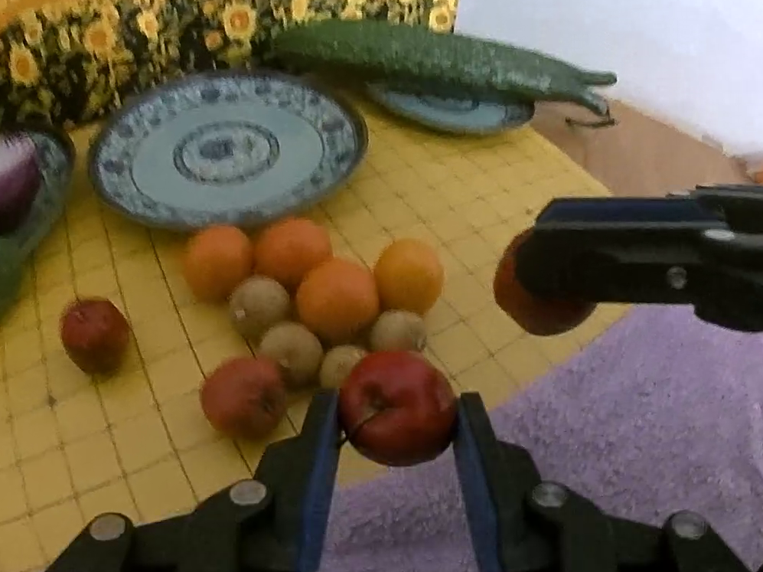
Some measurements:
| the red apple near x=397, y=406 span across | 3 centimeters |
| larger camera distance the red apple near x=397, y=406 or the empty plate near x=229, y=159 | The empty plate |
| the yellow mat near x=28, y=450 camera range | 14 centimeters |
